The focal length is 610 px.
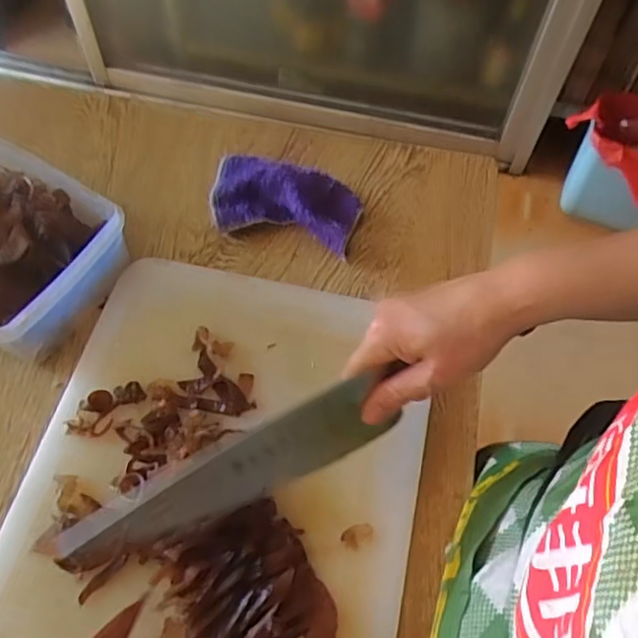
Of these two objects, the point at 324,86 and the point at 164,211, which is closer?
the point at 164,211

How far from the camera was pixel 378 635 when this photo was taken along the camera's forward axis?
42.3 centimetres

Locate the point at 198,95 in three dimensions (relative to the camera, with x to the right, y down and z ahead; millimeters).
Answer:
(-314, -584, 1585)

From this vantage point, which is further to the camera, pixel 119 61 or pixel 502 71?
pixel 119 61

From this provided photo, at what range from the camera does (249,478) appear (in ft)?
1.236

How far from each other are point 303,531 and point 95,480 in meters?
0.162

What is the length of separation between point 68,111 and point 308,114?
92.9cm

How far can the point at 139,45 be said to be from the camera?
1.549 m

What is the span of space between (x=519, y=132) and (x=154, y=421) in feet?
3.956

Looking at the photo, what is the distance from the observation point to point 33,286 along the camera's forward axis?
0.513 metres

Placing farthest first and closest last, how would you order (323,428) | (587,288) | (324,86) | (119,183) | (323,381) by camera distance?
(324,86), (119,183), (323,381), (323,428), (587,288)

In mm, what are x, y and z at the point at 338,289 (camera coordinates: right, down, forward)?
(18, -27, 560)

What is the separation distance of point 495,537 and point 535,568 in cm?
11.5

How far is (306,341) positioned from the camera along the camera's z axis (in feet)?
1.684

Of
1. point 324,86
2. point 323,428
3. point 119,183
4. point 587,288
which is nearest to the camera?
point 587,288

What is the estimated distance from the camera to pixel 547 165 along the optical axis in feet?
4.734

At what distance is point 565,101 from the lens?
1.347 m

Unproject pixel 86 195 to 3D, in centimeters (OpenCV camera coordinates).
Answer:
(-20.7, -11.0, 54.1)

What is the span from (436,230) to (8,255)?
39.1 centimetres

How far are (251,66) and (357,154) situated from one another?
100.3cm

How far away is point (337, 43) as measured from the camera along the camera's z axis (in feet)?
4.636

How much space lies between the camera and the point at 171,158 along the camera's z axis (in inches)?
25.85

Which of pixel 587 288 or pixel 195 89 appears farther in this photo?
pixel 195 89
